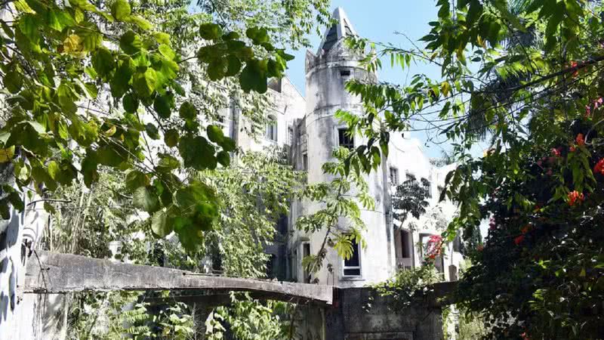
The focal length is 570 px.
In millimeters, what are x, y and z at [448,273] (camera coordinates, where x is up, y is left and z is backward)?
(-4353, -6158, -23734)

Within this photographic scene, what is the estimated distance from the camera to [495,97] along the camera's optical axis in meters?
3.59

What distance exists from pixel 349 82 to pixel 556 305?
2176 mm

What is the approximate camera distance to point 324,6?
8039mm

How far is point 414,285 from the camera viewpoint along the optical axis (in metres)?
8.76

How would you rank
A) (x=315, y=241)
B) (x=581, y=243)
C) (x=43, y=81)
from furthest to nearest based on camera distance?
1. (x=315, y=241)
2. (x=581, y=243)
3. (x=43, y=81)

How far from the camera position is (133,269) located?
4.51 m

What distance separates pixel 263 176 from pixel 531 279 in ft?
14.9

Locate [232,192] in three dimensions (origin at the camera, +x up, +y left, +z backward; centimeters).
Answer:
(-35, 109, -886)

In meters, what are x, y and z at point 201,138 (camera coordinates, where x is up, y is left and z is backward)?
(0.13, 0.41, -2.31)

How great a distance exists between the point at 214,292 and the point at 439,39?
5071 millimetres

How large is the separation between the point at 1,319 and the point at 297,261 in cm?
1451

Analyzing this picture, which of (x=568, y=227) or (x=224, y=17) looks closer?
(x=568, y=227)

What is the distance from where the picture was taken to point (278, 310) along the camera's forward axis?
34.9 feet

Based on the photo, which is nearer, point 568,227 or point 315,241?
point 568,227

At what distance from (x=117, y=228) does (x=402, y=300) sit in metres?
4.36

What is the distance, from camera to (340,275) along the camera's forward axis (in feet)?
50.1

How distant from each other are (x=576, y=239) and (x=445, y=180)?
2106 mm

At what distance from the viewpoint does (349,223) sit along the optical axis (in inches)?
596

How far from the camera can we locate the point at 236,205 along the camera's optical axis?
8914 millimetres

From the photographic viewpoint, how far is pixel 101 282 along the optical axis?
13.4 feet

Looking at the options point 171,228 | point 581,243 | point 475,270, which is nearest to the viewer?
point 171,228
